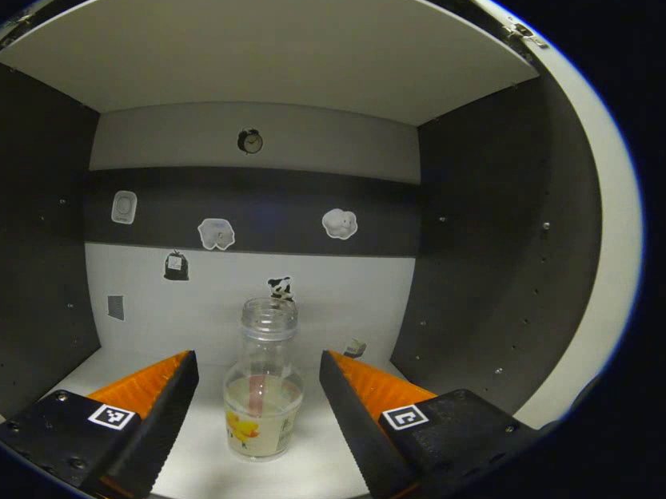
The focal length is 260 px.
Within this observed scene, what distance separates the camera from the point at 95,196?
0.219m

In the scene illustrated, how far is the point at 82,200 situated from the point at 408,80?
44.2 centimetres

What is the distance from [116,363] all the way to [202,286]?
0.674 ft

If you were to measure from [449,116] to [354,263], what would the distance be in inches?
10.38

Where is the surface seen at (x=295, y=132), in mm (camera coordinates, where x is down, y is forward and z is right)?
(-168, 293, -39)

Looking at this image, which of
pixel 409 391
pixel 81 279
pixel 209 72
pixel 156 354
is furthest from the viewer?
pixel 156 354

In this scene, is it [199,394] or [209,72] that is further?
[199,394]

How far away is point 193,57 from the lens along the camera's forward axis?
0.150m

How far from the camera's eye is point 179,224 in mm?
264

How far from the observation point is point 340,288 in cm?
33.7

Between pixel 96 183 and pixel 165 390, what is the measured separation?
12.60 inches

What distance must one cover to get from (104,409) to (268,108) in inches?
14.30

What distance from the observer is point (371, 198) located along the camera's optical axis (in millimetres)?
333

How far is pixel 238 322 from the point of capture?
304 mm

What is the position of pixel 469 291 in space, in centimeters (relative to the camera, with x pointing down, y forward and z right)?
(5.3, 26.0, 16.0)

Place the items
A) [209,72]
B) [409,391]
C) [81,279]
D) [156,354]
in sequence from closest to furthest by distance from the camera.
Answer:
[409,391] < [209,72] < [81,279] < [156,354]

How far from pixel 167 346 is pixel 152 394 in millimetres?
265

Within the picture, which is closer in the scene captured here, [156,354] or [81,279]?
[81,279]

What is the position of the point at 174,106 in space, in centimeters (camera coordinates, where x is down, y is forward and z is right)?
(-21.9, 23.8, -19.2)

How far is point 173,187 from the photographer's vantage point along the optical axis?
255 millimetres

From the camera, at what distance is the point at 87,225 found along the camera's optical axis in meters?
0.221

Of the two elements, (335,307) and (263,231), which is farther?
(335,307)

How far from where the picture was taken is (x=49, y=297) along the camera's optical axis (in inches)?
5.79
